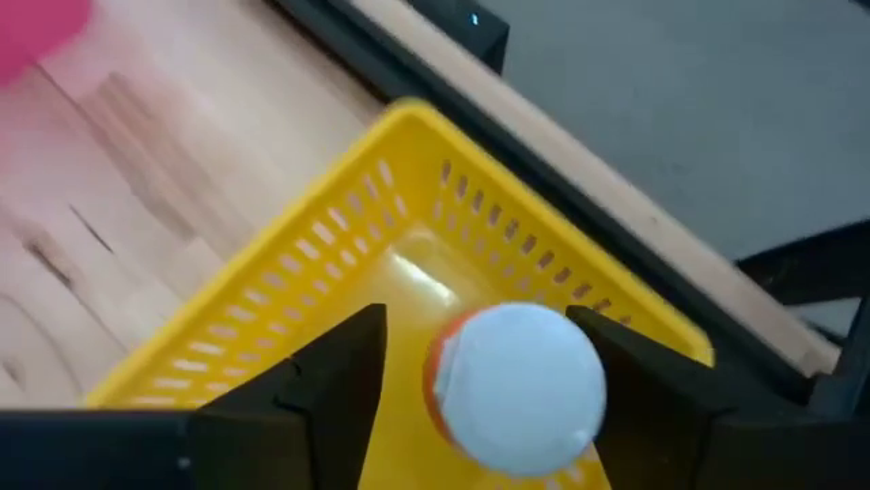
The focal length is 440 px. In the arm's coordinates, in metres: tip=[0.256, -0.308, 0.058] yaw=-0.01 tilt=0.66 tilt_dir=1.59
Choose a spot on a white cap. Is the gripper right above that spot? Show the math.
White cap: at (515, 387)
Spot straight below the gripper: (479, 322)
Offset right in the picture ≈ 0.003 m
Offset up in the picture ≈ -0.015 m
Picture right, in the arm's axes = (cos(yaw), sin(yaw)) = (cos(-0.01), sin(-0.01)) = (1.000, -0.010)
Picture up, in the arm's axes = (-sin(yaw), cos(yaw)) = (0.010, 1.000)
Move = offset right · picture right + offset up · picture up = 0.003 · (1.000, -0.010) + (-0.015) · (0.010, 1.000) = (0.003, -0.015) m
Goal = tip + move = (0.256, -0.308) + (0.003, -0.015) = (0.259, -0.323) m
Length of the move = √(0.003² + (-0.015)²) = 0.015 m
Lined up (within 0.02 m)? 0.015 < 0.02, so yes
